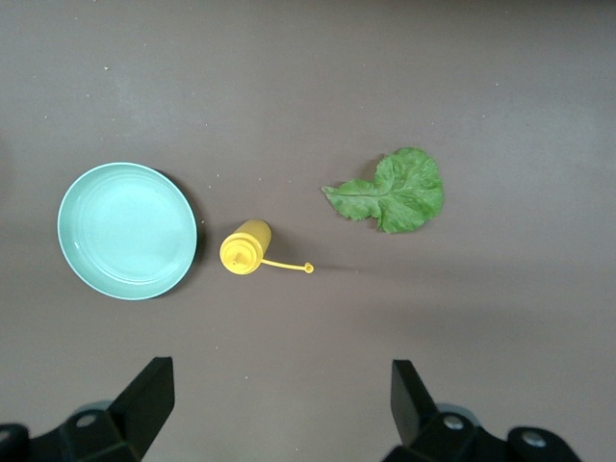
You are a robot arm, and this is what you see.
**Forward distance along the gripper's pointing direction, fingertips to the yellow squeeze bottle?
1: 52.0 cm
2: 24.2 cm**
2

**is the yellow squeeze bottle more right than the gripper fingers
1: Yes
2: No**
2

